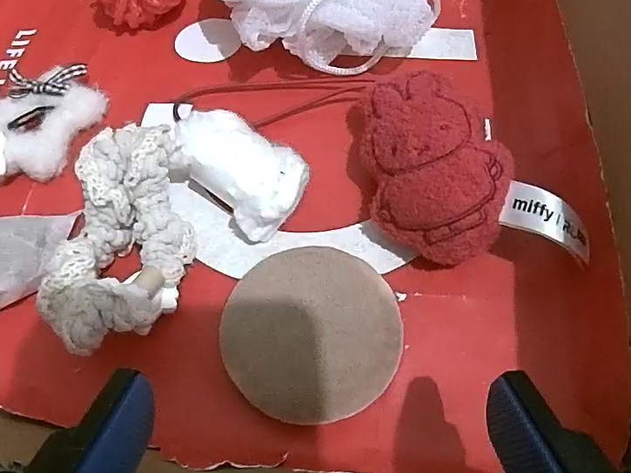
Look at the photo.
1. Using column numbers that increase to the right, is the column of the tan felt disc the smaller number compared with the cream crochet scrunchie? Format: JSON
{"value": "no"}
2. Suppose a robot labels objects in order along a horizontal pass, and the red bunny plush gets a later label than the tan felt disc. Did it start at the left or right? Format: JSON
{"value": "left"}
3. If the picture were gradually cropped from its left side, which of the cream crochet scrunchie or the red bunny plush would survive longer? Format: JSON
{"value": "the red bunny plush"}
